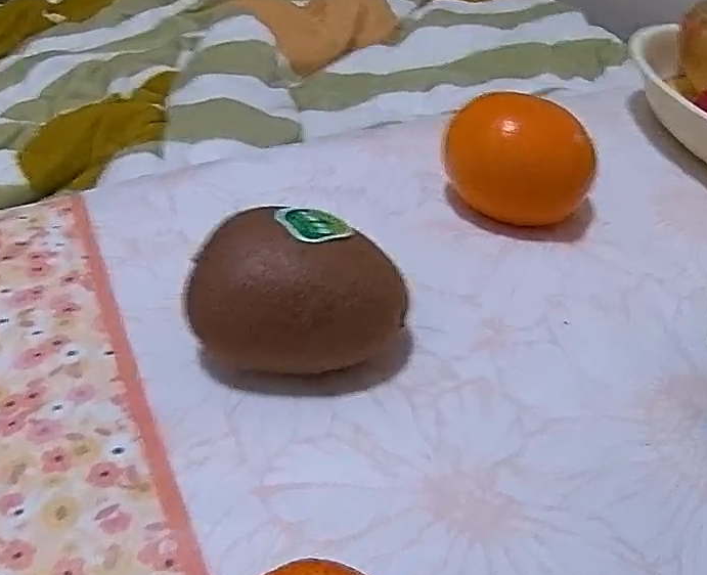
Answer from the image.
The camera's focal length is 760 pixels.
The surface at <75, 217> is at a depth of 11 inches.
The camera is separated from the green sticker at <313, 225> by 8 inches.
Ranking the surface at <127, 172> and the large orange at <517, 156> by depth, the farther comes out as the surface at <127, 172>.
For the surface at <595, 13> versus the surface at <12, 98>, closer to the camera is the surface at <12, 98>.
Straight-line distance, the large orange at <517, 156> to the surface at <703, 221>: 4 inches.
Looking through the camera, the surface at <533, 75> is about 34 inches away.
